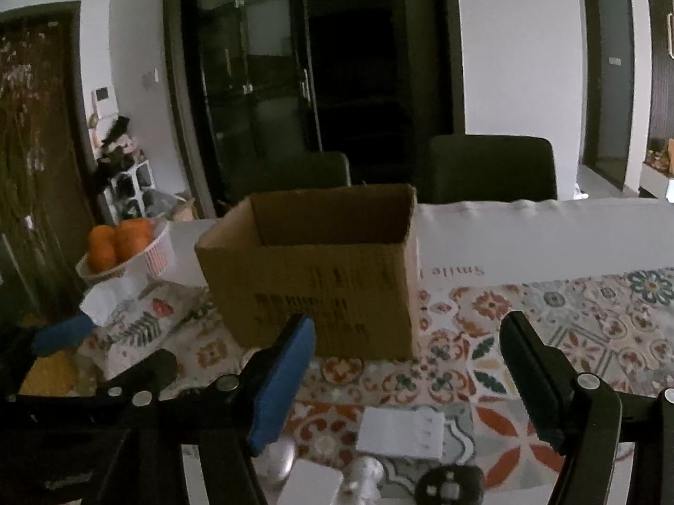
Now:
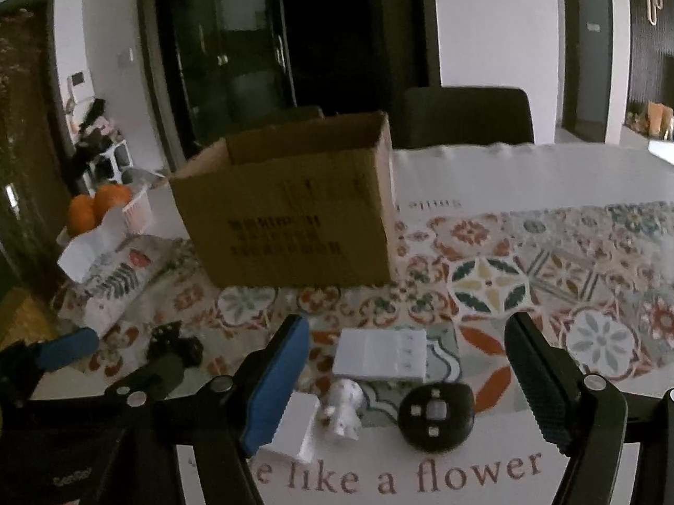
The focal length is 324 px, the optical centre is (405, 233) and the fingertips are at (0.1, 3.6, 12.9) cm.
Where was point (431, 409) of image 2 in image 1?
[445, 490]
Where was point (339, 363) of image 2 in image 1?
[361, 441]
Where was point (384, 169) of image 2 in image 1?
[411, 253]
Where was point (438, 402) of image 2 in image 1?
[452, 484]
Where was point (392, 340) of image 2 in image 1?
[413, 421]
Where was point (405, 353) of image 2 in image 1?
[424, 434]
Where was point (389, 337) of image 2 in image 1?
[410, 418]
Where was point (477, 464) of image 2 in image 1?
out of view
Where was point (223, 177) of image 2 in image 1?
[250, 256]
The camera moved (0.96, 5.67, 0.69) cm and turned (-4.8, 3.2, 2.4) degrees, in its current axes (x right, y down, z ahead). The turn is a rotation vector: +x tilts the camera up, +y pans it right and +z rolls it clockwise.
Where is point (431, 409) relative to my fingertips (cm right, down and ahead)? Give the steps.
Match in image 1: (445, 490)
Lens distortion: too large to triangulate
Depth ≈ 19.4 cm
Right of the camera ≈ 1.7 cm
Down from the camera ≈ 11.9 cm
Offset = (right, down, depth) - fingertips = (1.7, 11.9, 19.4) - (0.1, 3.6, 12.9) = (1.6, 8.3, 6.5) cm
Between the fingers? no
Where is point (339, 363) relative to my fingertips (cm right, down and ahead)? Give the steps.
Match in image 1: (361, 441)
Lens distortion: too large to triangulate
Depth ≈ 24.2 cm
Right of the camera ≈ -5.4 cm
Down from the camera ≈ 10.5 cm
Offset = (right, down, depth) - fingertips = (-5.4, 10.5, 24.2) - (0.1, 3.6, 12.9) = (-5.5, 6.9, 11.3) cm
Between the fingers? no
